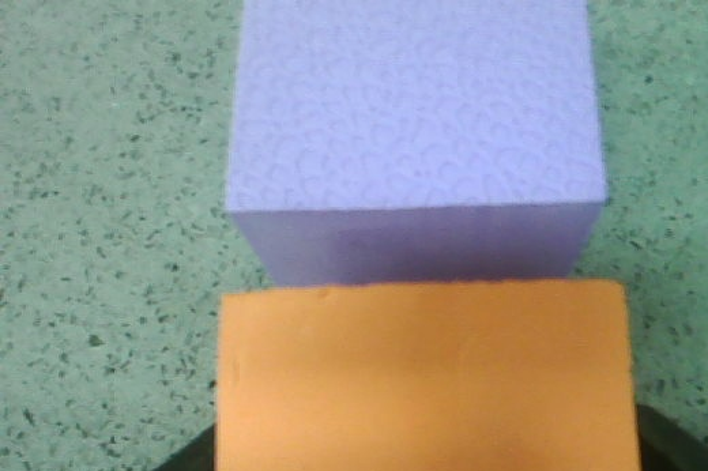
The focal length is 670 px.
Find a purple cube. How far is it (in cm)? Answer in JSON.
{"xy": [415, 139], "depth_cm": 10.9}
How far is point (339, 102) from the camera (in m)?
0.11
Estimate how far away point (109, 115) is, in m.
0.18
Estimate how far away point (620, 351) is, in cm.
9.0
